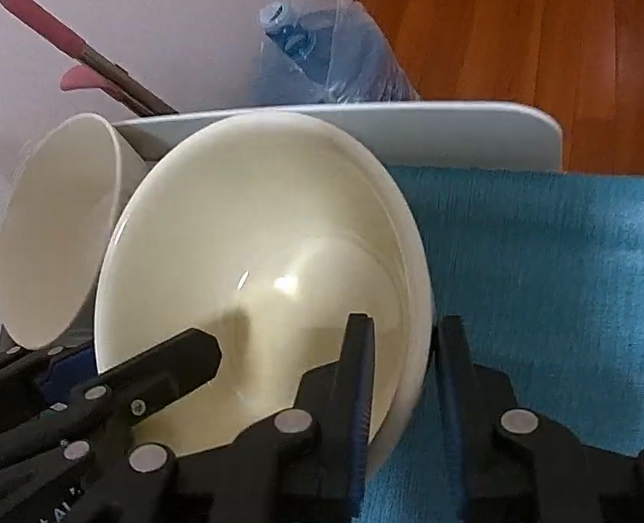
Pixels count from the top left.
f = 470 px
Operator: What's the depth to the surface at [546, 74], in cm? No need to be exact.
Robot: 94 cm
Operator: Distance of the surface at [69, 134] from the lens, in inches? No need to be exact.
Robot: 8 in
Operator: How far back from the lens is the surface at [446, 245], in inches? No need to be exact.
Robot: 6 in
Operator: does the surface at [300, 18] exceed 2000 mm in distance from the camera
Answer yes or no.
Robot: No
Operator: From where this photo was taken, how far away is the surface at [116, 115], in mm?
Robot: 700 mm
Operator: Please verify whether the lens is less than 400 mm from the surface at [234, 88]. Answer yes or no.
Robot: No
